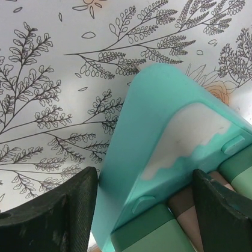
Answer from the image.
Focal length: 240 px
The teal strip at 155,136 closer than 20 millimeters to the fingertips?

no

